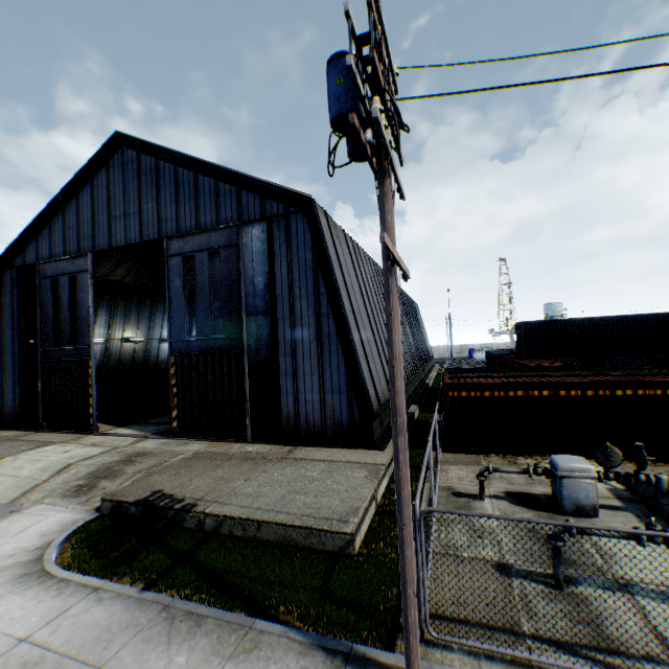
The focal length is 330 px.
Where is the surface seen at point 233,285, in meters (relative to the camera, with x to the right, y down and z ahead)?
(-4.90, -2.36, 16.23)

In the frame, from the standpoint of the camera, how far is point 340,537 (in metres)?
7.91

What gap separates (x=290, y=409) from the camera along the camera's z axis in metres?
15.3

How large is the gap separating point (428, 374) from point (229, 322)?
103 ft

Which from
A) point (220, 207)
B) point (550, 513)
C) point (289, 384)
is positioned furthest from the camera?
point (220, 207)

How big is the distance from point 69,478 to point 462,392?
53.0 ft

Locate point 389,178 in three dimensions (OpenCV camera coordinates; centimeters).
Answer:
(76, -216, 463)

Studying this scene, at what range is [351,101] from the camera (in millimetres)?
4426

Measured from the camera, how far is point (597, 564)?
7012mm

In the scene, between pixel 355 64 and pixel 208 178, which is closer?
pixel 355 64

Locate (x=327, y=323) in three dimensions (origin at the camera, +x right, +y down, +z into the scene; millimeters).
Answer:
(-301, -486, 14797)

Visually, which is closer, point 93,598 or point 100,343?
point 93,598

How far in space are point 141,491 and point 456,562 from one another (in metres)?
9.52

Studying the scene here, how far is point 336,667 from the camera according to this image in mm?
5078

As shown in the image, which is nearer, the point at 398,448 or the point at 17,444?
the point at 398,448

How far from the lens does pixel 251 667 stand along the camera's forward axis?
5152 millimetres

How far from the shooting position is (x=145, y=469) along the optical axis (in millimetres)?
12812

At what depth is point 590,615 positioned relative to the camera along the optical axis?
5777 mm

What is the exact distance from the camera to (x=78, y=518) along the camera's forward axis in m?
10.2

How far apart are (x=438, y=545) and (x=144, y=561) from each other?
6.96 metres

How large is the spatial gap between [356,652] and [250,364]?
12.2m

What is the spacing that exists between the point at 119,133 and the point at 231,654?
923 inches

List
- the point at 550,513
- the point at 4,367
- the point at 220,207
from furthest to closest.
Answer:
the point at 4,367, the point at 220,207, the point at 550,513
